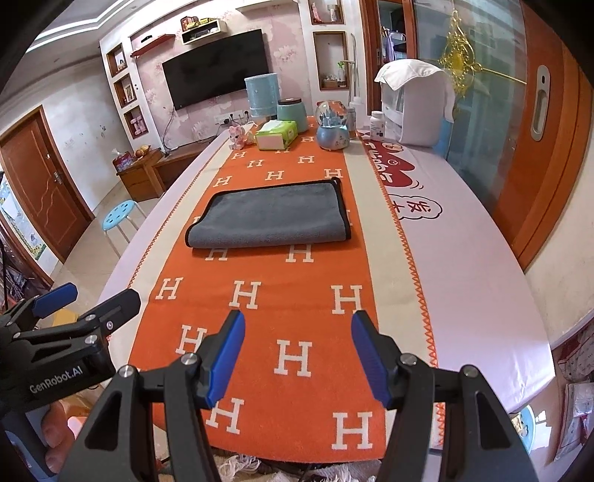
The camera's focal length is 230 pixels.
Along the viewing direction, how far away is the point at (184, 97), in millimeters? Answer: 1752
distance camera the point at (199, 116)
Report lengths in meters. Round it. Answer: 1.98
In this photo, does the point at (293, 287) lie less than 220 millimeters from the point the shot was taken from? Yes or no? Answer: No
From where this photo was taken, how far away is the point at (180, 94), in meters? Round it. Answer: 1.72
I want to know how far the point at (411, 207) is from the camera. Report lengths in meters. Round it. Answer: 0.42
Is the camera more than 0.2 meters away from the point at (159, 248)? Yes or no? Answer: Yes
